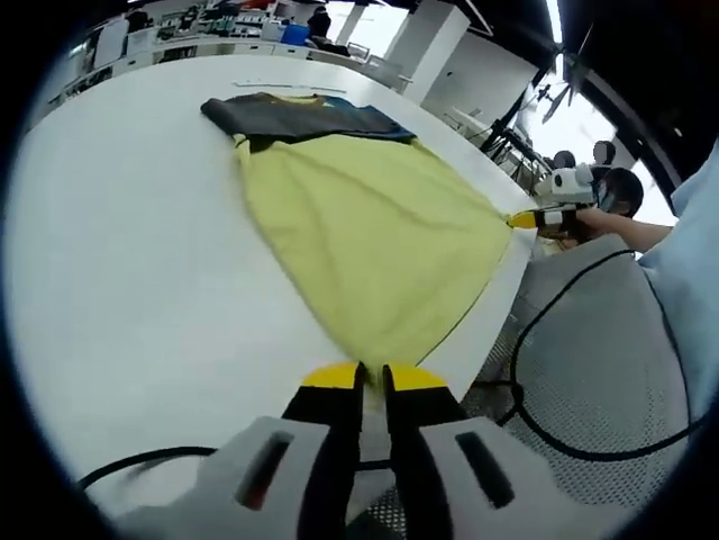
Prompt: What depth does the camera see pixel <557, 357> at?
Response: 15 cm

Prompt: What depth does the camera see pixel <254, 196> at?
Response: 17 cm

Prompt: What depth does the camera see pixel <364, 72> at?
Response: 218 cm

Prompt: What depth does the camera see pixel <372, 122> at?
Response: 37 cm

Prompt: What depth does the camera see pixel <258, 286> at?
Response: 13 cm

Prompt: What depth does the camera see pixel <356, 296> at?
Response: 15 cm

